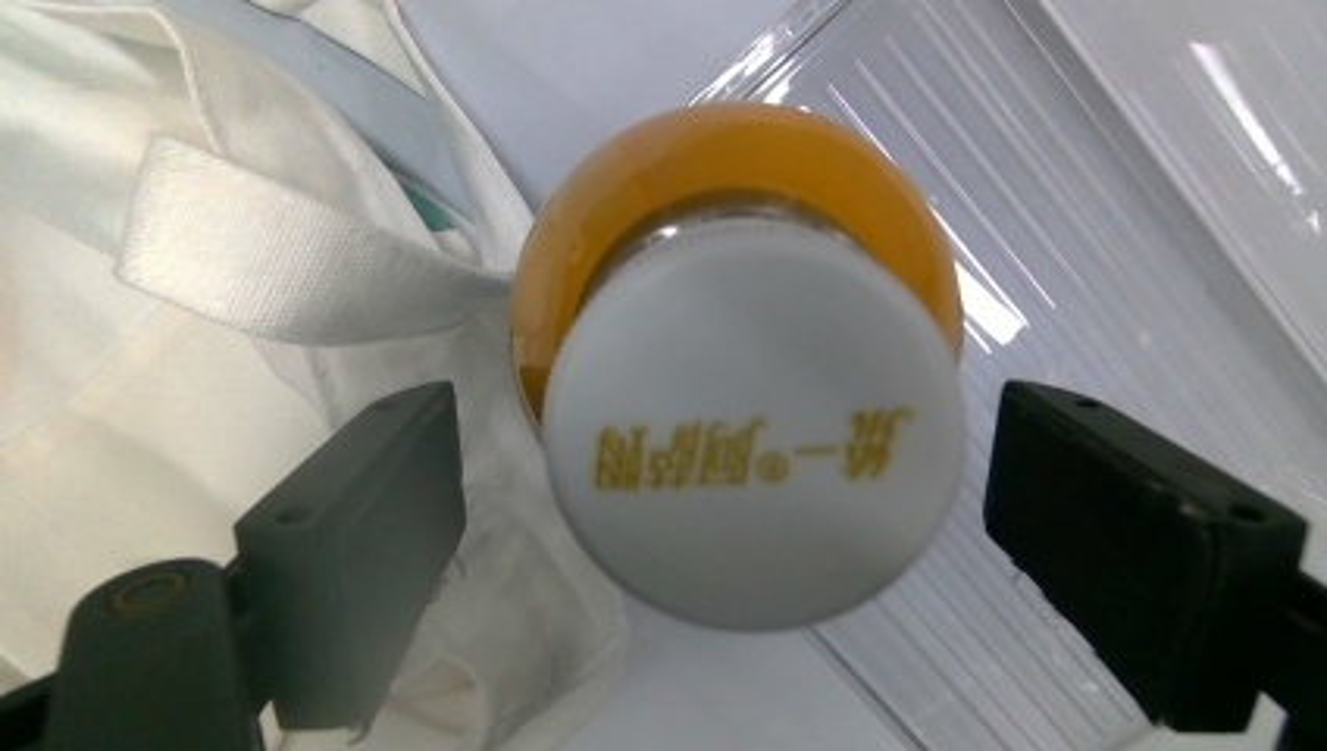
Measured across, the white cap at pixel (x=752, y=402) comes to 29 millimetres.
Along the camera's viewing axis, the white cap at pixel (x=752, y=402) is 47 millimetres out.
